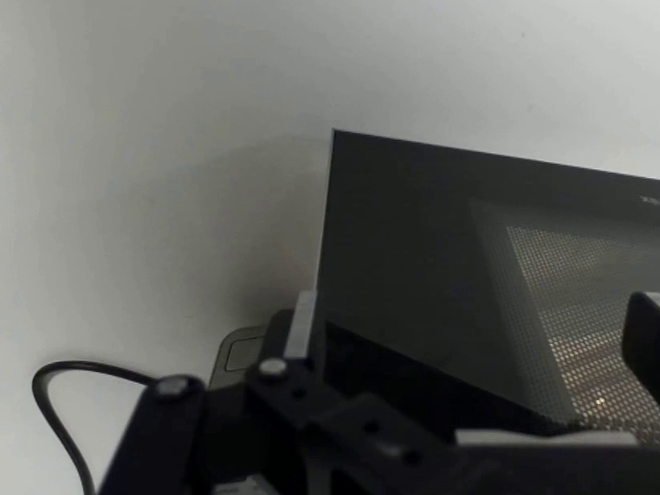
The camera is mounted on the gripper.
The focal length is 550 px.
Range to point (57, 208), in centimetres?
34.8 centimetres.
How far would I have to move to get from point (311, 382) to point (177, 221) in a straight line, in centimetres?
26.1 centimetres.
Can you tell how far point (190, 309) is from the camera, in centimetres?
39.1 centimetres.
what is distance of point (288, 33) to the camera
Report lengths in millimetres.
280 millimetres.
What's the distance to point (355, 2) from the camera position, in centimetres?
27.0 centimetres.
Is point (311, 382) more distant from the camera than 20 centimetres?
No.
